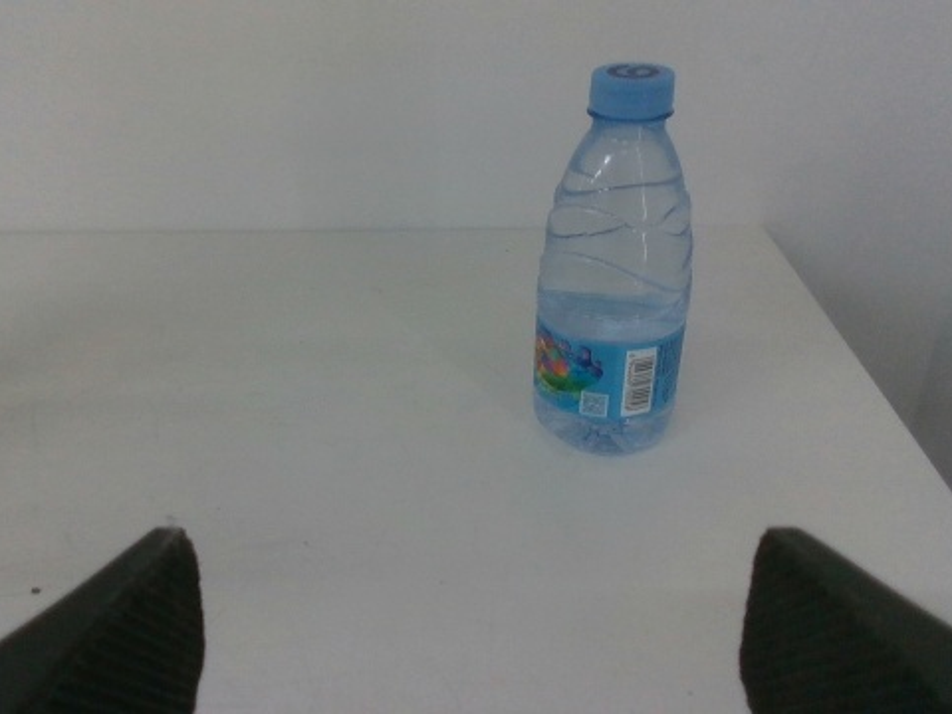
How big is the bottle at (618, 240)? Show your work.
Physical size: about 16.2 cm
Opposite edges: (597, 453), (636, 64)
Size in pixels = sqrt((636 - 597)^2 + (453 - 64)^2) = 391 px
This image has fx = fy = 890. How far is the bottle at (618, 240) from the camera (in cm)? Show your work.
Distance = focal length * physical size / size in pixels = 890 * 16.2 / 391 = 36.9 cm
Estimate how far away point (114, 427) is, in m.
0.432
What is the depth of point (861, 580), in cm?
9.9
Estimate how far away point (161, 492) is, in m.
0.388
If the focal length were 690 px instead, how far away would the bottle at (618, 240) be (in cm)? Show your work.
Distance = focal length * physical size / size in pixels = 690 * 16.2 / 391 = 28.6 cm
